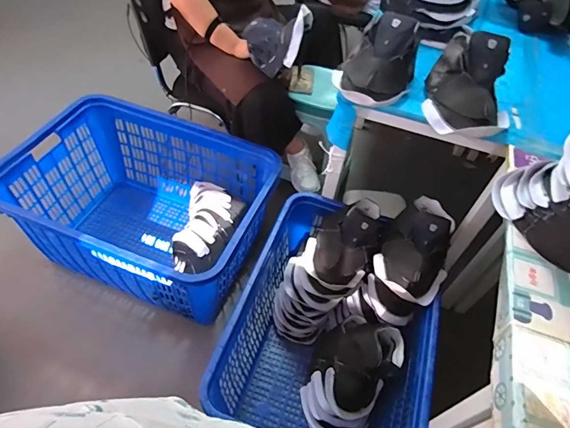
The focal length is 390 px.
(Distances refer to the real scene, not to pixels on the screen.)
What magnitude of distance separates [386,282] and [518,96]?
1.991 ft

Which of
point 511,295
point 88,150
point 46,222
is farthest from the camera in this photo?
point 88,150

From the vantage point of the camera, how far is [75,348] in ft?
4.203

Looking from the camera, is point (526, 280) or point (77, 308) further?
point (77, 308)

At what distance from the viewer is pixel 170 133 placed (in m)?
1.485

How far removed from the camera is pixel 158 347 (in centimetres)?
131.5

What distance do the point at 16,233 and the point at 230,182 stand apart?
836 millimetres

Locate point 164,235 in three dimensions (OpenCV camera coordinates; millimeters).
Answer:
(-500, 91, 1596)

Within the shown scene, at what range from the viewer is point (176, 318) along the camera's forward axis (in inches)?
53.06

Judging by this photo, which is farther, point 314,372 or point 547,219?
point 314,372

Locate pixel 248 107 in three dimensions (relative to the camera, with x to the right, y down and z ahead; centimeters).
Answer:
(-12.3, -34.5, 130.2)

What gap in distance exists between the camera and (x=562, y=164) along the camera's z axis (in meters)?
0.688

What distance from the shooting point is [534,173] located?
757mm

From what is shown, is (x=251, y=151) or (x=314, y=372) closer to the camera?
(x=314, y=372)

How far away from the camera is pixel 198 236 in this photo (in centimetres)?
140.7

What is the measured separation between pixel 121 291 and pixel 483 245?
1.234 m

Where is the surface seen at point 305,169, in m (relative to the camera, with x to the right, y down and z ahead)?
(0.084, -0.179, 1.632)

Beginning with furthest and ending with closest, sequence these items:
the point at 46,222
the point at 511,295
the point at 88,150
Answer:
the point at 88,150, the point at 46,222, the point at 511,295

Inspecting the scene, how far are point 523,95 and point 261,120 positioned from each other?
76.4 centimetres

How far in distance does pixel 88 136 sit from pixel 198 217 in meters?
0.533

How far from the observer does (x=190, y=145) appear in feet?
5.004

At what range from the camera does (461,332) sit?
147.4 centimetres

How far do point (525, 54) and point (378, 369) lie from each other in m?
1.029
